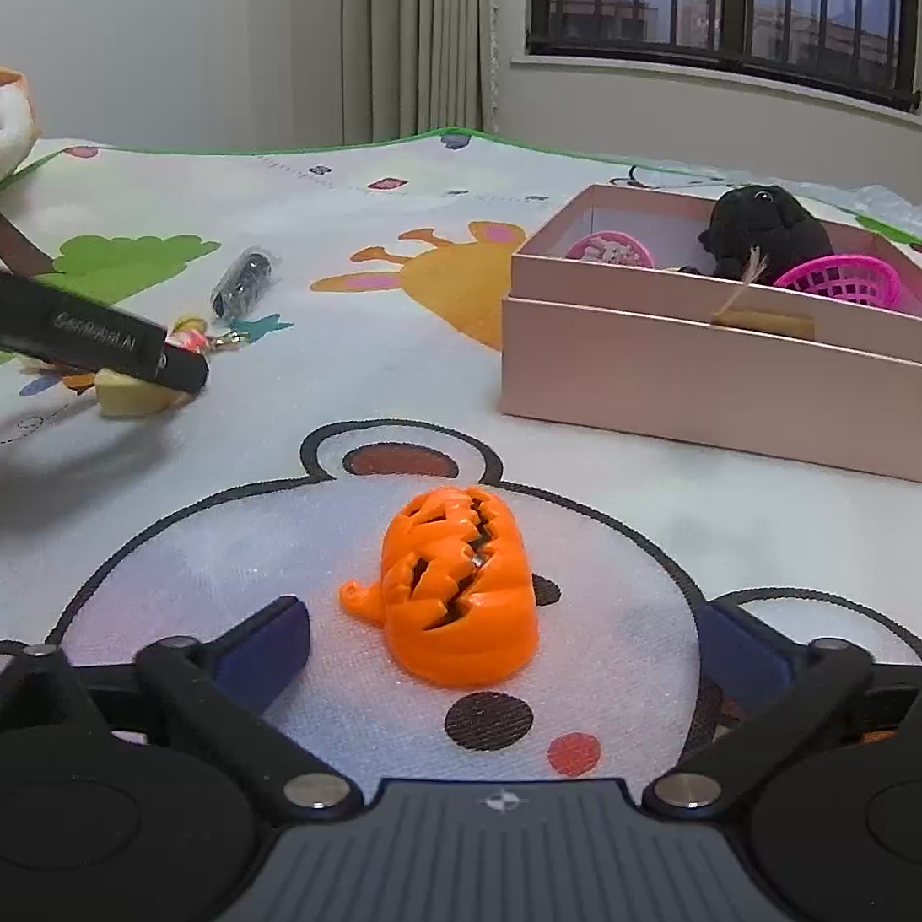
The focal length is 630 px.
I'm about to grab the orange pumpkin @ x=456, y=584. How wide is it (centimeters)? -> 4.9 cm
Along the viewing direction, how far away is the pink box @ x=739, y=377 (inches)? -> 8.7 in
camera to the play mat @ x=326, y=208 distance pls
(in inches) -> 24.1 in
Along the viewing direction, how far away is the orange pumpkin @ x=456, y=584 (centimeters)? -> 14.1 cm
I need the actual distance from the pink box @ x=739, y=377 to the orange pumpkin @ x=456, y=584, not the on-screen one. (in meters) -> 0.139 m
